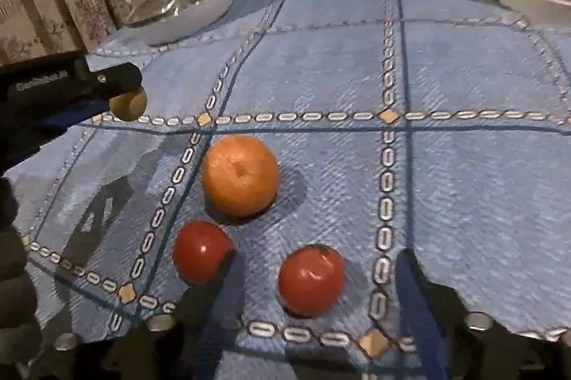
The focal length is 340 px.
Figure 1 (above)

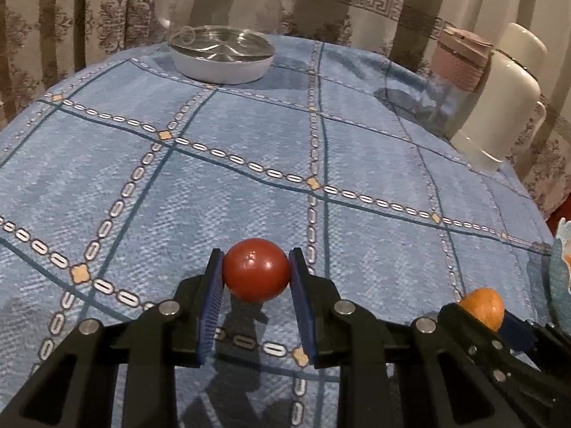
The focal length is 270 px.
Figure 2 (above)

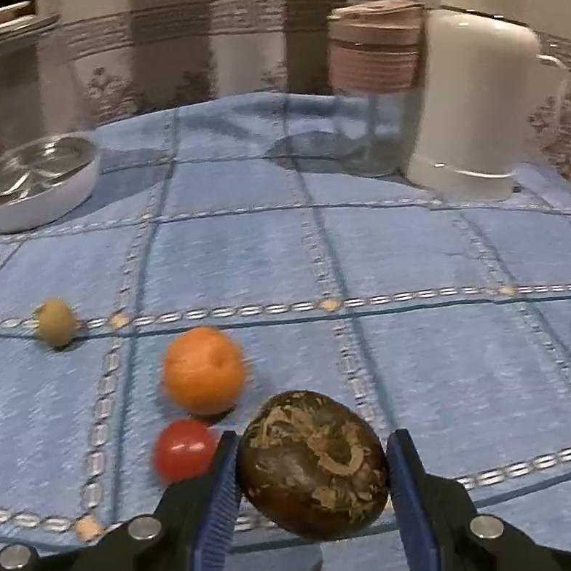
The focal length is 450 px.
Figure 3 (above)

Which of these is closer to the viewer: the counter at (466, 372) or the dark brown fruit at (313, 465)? dark brown fruit
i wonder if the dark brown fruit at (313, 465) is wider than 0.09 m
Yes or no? No
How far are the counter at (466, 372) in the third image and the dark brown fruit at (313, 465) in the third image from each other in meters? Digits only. 0.151
